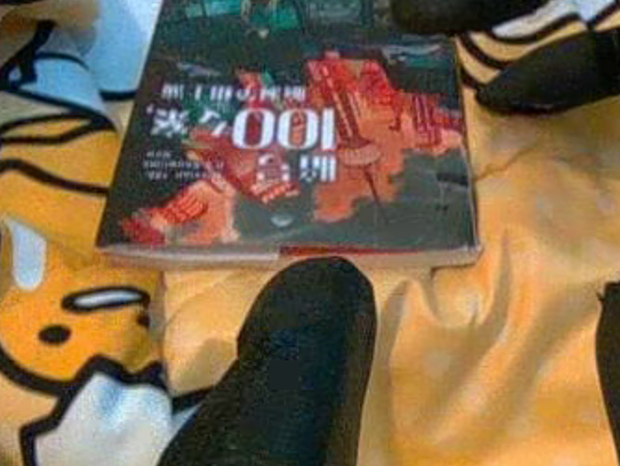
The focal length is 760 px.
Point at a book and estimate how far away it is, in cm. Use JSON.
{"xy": [296, 130], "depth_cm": 31.5}
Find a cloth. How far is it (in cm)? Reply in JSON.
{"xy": [12, 379], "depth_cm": 23.8}
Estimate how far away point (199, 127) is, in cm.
31.4
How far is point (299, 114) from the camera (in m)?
0.321
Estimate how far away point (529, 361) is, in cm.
27.8
